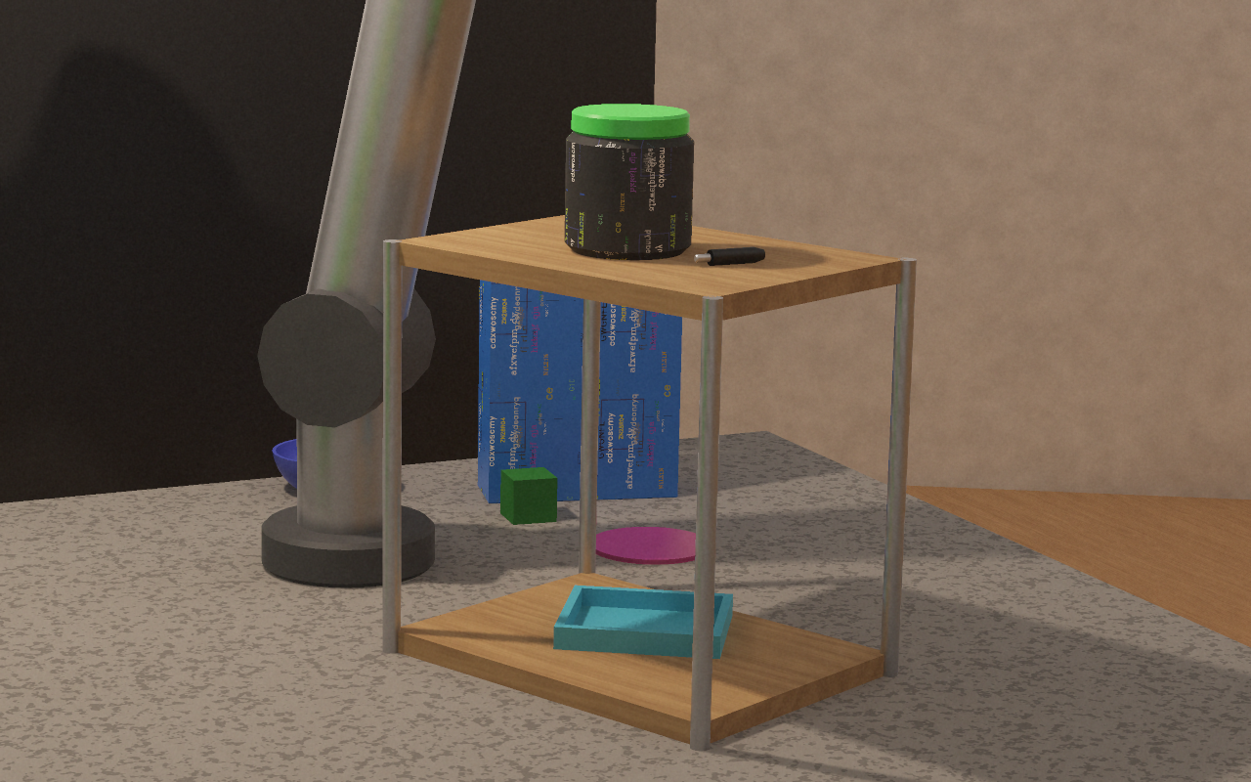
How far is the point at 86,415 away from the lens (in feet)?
8.54

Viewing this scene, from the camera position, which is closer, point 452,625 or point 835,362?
point 452,625

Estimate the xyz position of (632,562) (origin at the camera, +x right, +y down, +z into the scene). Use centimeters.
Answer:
(0.6, 13.6, 215.8)

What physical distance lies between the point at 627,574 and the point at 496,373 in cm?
26.0

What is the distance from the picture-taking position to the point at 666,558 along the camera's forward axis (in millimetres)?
2159

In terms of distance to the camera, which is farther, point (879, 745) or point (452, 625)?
point (452, 625)

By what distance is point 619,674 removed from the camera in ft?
6.03

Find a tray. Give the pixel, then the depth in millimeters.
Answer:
(635,622), 1944 millimeters

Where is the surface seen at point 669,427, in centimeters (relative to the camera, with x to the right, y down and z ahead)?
(3.8, 3.2, 234.5)

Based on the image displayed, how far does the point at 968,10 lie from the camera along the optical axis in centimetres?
544.8

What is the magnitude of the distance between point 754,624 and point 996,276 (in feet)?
12.09

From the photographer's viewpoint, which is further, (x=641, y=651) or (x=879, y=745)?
(x=641, y=651)

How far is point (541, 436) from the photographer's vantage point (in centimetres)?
232.3

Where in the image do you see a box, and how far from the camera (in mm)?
(549, 394), 2317 mm

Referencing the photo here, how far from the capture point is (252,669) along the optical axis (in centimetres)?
188.2

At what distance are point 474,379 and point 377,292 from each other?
729 mm

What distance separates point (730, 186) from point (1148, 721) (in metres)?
3.81

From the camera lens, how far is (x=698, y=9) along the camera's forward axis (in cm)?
549.2

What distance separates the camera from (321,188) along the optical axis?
8.731 ft
